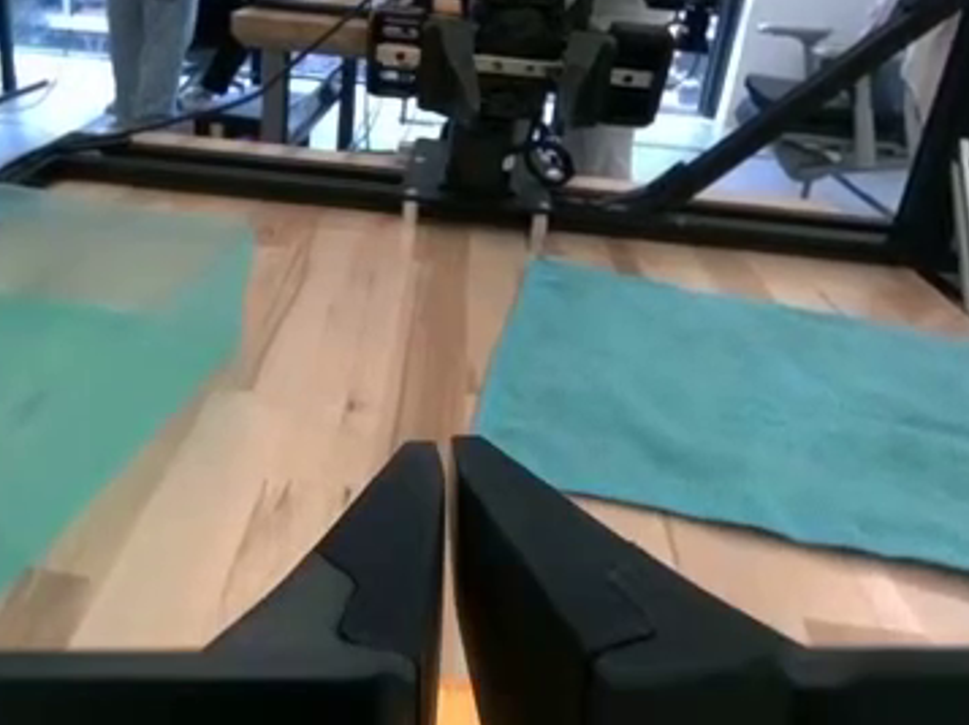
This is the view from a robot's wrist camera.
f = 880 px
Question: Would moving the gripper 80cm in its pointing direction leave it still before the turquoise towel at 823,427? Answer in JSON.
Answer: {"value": false}

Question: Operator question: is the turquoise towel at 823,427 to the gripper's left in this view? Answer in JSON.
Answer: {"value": false}

